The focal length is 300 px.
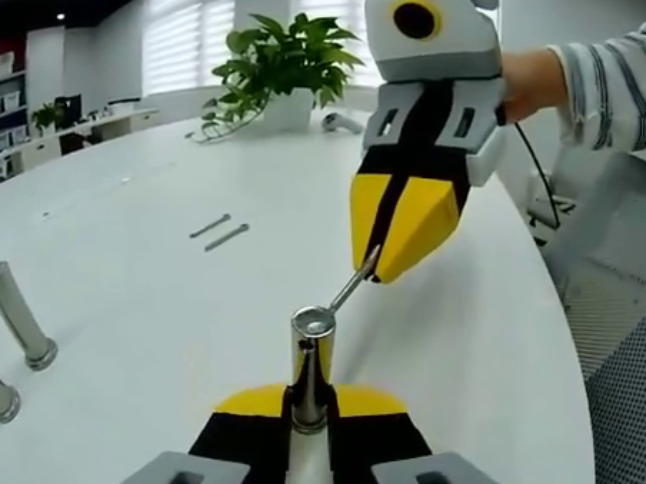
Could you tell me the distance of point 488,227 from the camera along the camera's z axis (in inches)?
12.66

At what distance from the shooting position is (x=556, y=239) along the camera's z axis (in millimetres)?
264

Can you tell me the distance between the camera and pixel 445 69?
0.470ft

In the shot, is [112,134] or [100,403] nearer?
[100,403]

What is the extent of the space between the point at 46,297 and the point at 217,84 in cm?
329.0

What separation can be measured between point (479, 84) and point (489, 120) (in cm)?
3.3

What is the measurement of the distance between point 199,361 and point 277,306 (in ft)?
0.203

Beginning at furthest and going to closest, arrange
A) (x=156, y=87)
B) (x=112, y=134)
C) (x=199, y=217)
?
(x=156, y=87)
(x=112, y=134)
(x=199, y=217)

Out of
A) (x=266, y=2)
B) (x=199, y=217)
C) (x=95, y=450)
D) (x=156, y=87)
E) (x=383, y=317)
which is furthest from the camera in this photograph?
(x=156, y=87)

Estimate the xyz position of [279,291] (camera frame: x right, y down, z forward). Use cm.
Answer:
(-2.9, 3.3, 19.8)

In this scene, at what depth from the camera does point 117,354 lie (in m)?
0.133

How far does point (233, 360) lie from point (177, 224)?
182 mm

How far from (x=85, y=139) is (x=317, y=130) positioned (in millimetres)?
3533

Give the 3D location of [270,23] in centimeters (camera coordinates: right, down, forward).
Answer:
(-13.2, -60.3, 66.5)

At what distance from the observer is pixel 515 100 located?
172mm

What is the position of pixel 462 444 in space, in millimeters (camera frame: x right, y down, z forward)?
(66, 91, 105)

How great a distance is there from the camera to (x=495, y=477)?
0.087 metres

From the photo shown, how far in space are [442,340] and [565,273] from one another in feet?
0.634

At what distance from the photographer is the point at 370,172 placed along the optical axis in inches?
5.62

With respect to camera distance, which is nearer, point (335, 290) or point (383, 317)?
point (383, 317)

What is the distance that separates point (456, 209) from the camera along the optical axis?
0.125 meters

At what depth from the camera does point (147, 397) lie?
0.114 meters

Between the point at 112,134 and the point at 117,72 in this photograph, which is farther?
the point at 117,72
